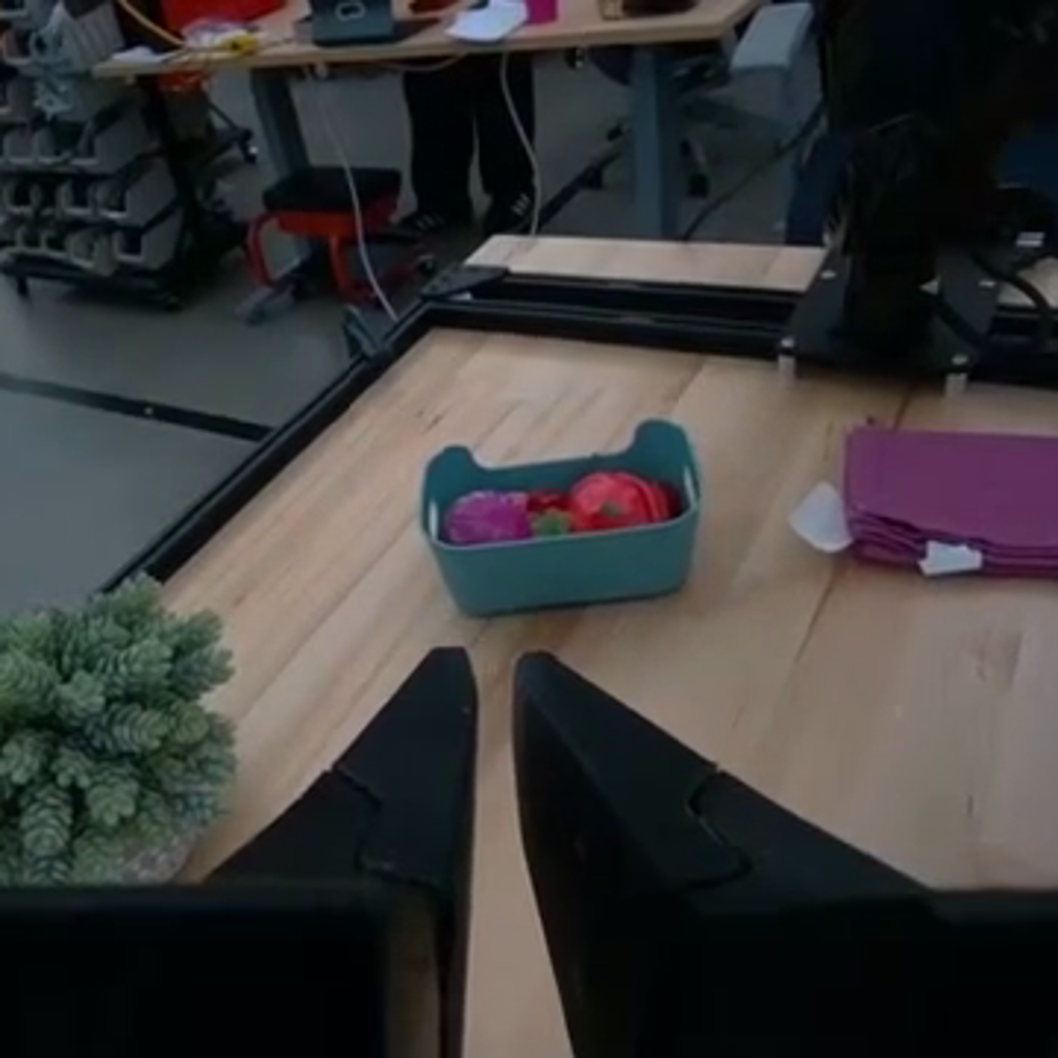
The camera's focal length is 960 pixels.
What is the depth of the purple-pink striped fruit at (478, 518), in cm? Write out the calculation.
True size: about 4.9 cm
Edges: (445, 518), (530, 518)
Size in pixels = 530 - 445 = 85 px
Depth = focal length * true size / size in pixels = 960 * 4.9 / 85 = 55.3 cm
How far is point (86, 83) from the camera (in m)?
2.833
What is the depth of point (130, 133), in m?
2.985
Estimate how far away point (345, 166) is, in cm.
293.6
